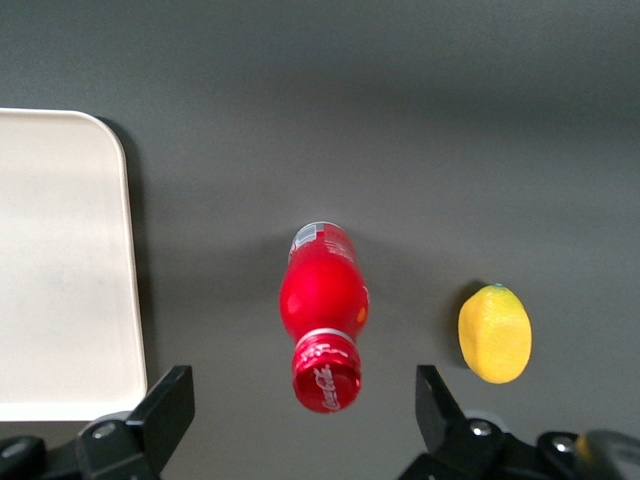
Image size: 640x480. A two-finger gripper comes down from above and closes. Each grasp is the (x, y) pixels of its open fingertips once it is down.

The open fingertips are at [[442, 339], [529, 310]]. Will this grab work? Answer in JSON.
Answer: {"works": true}

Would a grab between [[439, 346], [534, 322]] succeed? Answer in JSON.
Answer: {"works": true}

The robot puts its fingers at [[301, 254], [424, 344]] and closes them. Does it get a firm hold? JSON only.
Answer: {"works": false, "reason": "slips"}

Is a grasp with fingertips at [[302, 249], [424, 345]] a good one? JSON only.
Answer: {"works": false, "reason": "misses"}

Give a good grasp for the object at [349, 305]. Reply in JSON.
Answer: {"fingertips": [[269, 329], [380, 335]]}

